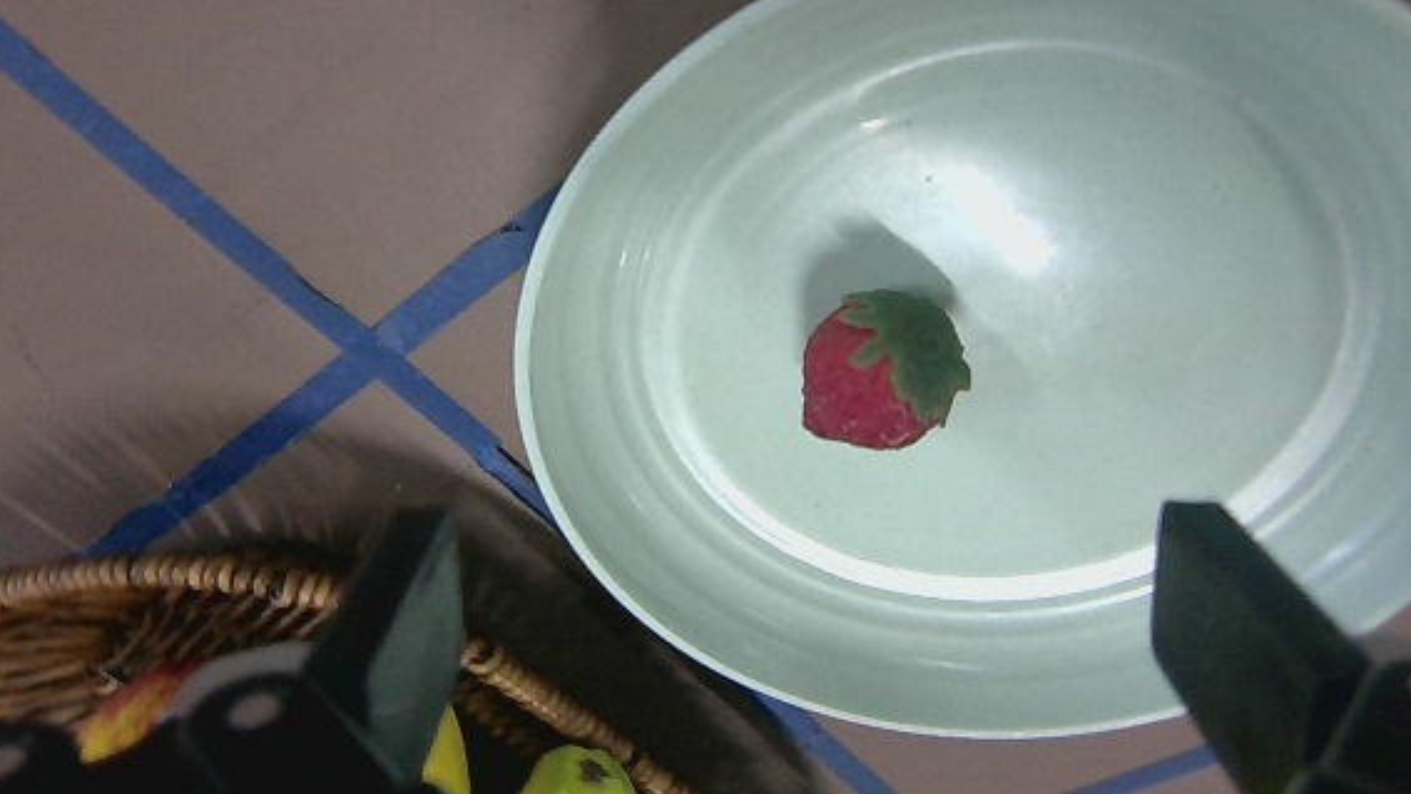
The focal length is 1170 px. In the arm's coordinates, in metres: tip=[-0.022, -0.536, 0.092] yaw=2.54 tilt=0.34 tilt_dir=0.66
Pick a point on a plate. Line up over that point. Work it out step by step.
Plate: pixel (1183, 168)
Going straight down, the gripper lands at: (826, 232)
Error right in the picture ~ 0.066 m
Error up in the picture ~ 0.016 m
Picture right, in the arm's axes = (cos(yaw), sin(yaw)) = (cos(2.54), sin(2.54)) = (-0.824, 0.566)
Picture up, in the arm's axes = (-sin(yaw), cos(yaw)) = (-0.566, -0.824)
Move = error right * picture right + error up * picture up = 0.066 * (-0.824, 0.566) + 0.016 * (-0.566, -0.824) = (-0.063, 0.024) m
Goal = tip + move = (-0.022, -0.536) + (-0.063, 0.024) = (-0.085, -0.512) m
Distance to move = sqrt((-0.063)**2 + 0.024**2) = 0.067 m
Lined up before the move (within 0.02 m)? 0.067 >= 0.02, so no
